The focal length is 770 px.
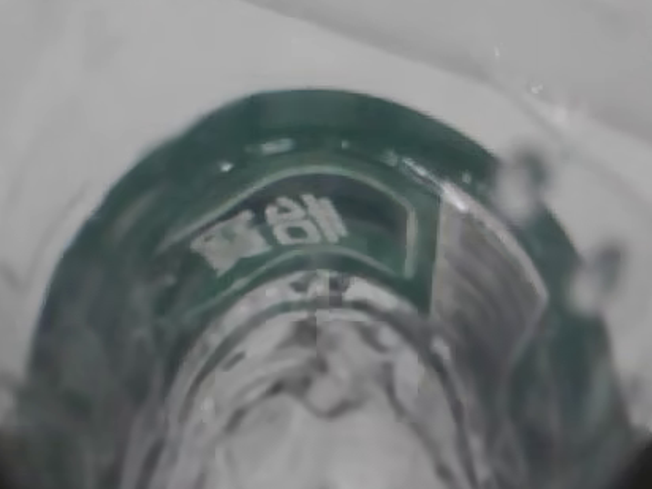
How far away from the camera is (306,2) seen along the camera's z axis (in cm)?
58.1

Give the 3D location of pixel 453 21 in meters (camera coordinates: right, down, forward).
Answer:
(0.090, -0.157, 0.537)

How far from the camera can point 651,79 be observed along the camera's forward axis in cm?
49.3

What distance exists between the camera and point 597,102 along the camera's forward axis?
52.1cm

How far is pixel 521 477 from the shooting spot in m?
0.095

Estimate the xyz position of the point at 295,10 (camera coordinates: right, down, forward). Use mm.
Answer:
(-24, -180, 582)

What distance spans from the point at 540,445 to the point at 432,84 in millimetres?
483

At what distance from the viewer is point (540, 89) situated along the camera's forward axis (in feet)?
1.750

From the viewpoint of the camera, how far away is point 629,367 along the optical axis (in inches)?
15.58

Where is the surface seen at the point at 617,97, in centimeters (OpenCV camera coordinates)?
(19.4, -9.8, 51.2)

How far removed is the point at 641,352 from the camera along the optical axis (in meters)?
0.402

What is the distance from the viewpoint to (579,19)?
49.0 centimetres

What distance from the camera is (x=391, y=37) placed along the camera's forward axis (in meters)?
0.568
